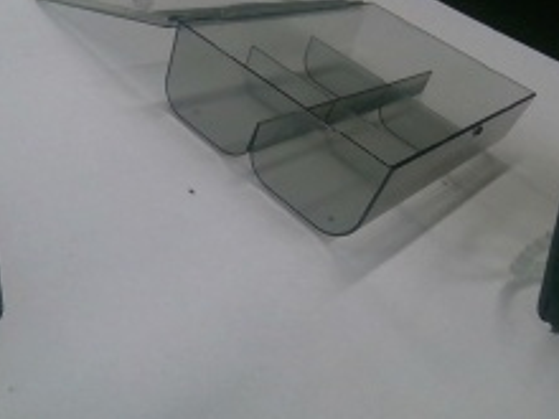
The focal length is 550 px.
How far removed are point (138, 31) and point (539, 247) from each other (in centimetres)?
25.7

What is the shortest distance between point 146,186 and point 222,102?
5.6cm

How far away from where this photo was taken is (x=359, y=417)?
177mm

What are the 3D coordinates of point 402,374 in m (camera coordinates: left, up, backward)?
(-0.041, -0.057, -0.197)

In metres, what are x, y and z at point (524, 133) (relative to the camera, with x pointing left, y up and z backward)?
(-0.174, 0.055, -0.419)

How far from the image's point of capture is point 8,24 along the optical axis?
0.940ft

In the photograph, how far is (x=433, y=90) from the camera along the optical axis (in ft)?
1.23

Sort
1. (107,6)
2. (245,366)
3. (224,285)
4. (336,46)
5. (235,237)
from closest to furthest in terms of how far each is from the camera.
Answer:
(245,366)
(224,285)
(235,237)
(107,6)
(336,46)

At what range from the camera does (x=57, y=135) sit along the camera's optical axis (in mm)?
228

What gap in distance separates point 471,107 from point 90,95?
235 millimetres

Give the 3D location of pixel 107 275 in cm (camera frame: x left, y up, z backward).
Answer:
(5.8, -2.2, -18.2)

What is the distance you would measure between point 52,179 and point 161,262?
57mm

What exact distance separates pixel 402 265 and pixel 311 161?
0.198 feet

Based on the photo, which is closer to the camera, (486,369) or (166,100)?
(486,369)

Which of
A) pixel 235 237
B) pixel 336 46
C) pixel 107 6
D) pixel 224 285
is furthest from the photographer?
pixel 336 46

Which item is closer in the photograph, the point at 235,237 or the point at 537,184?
the point at 235,237

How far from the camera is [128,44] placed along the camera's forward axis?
317mm

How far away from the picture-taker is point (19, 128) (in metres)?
0.22

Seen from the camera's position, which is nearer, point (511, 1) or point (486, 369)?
point (486, 369)

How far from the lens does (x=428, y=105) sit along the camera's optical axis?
0.38 meters

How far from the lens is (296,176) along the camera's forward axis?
24.1 centimetres

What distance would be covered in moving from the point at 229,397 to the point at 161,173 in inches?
4.16

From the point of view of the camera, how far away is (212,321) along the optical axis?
0.18 meters
